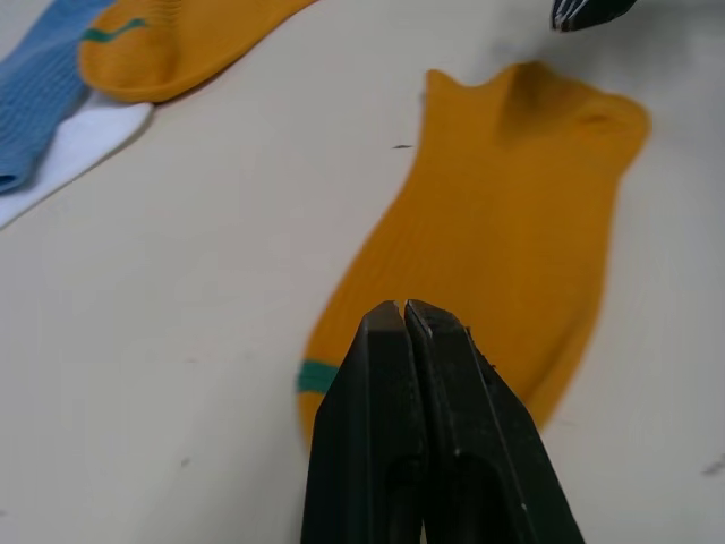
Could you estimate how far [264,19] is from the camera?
0.923ft

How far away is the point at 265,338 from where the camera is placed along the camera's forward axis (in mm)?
136

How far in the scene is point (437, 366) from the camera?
69 mm

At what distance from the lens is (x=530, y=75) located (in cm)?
21.9

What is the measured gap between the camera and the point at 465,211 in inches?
6.32

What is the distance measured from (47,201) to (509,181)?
0.189m

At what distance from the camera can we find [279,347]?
0.134m

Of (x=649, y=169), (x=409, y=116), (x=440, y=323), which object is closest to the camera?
(x=440, y=323)

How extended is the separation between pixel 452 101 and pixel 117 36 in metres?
0.173

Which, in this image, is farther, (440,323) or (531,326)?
(531,326)

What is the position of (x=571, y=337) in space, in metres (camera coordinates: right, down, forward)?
(0.060, 0.019, 0.127)

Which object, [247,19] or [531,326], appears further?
[247,19]

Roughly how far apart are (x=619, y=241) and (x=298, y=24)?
0.235 m

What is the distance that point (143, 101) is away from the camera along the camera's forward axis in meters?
0.225

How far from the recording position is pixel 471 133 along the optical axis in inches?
7.54

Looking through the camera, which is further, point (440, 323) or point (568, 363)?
point (568, 363)

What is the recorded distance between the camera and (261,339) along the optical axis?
13.6cm

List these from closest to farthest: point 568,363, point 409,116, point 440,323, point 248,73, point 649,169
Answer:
point 440,323 → point 568,363 → point 649,169 → point 409,116 → point 248,73

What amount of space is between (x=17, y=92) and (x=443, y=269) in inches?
8.67

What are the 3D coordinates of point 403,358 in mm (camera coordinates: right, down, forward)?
(7, 14, 71)

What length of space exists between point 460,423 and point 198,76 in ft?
0.781

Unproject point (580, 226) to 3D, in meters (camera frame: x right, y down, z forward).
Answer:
(0.076, -0.015, 0.154)

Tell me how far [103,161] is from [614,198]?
0.214 meters
